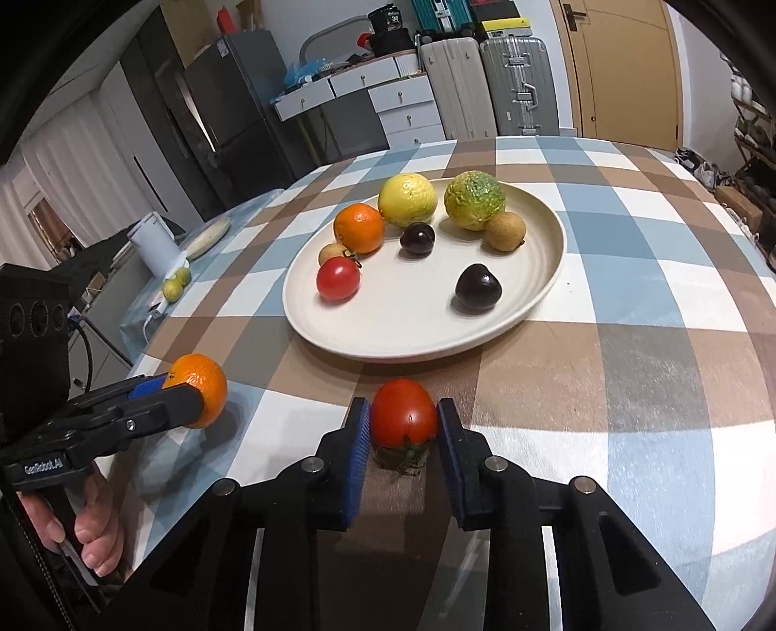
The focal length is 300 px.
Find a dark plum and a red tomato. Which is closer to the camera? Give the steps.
Dark plum: at (478, 290), depth: about 15.3 cm
Red tomato: at (338, 279), depth: about 19.2 cm
Depths: 15.3 < 19.2
Answer: dark plum
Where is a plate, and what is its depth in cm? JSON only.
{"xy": [402, 314], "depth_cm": 18.4}
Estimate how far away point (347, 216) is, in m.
0.214
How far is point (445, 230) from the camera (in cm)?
23.0
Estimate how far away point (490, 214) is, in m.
0.191
